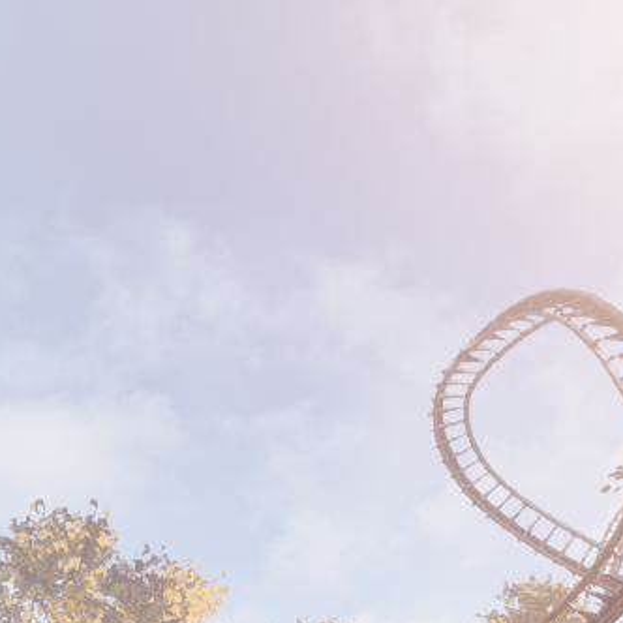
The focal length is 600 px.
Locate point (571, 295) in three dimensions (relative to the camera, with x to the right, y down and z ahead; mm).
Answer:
(10192, -331, 25588)

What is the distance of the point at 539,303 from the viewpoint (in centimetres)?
2648

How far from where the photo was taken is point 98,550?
68107mm

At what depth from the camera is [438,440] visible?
31496mm

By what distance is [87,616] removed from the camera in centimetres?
5848

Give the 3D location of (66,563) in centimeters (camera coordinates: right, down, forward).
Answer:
(-2934, 3034, 6547)

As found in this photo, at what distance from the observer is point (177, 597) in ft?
214

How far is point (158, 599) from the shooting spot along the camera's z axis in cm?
5951

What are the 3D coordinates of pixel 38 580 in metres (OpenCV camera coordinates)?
(-32.13, 31.78, 63.75)

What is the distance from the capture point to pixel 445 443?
106 ft

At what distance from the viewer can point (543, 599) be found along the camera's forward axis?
3990 cm

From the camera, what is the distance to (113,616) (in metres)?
59.9
